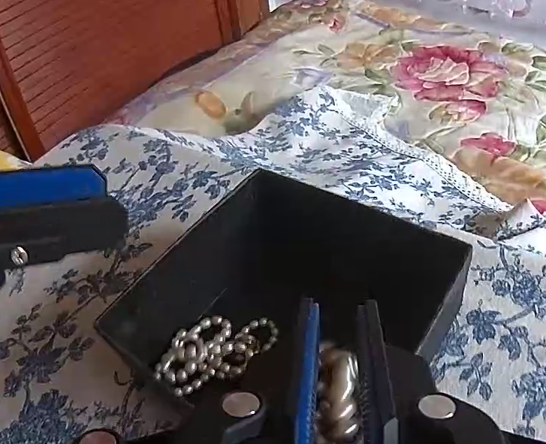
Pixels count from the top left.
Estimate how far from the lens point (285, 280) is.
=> 26.8 cm
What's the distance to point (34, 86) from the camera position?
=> 86.1 cm
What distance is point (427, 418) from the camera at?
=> 7.3 cm
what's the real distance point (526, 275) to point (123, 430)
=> 24.4 cm
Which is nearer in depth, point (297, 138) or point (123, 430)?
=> Point (123, 430)
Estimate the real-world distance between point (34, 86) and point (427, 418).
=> 100.5 cm
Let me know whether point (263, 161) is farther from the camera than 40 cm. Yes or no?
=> Yes
